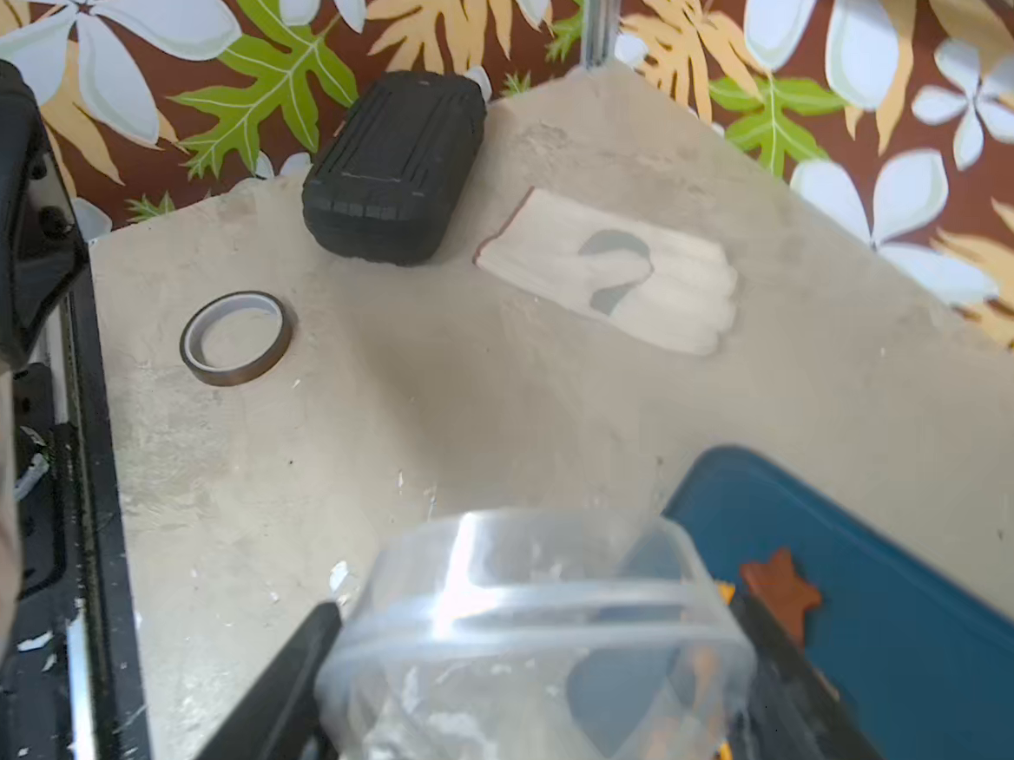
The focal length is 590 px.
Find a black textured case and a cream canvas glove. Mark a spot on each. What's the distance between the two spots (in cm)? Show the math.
Black textured case: pixel (385, 186), depth ≈ 56.3 cm
Cream canvas glove: pixel (640, 276), depth ≈ 56.0 cm
Offset in the image plane ≈ 25.8 cm
Depth offset = 56.3 − 56.0 = 0.3 cm
Straight-line distance = √(offset in the image plane² + depth offset²) = √(25.8² + 0.3²) = 25.8 cm
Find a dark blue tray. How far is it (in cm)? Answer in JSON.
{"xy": [1010, 738], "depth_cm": 34.0}
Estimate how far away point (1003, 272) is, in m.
0.517
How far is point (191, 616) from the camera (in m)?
0.391
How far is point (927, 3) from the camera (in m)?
0.495
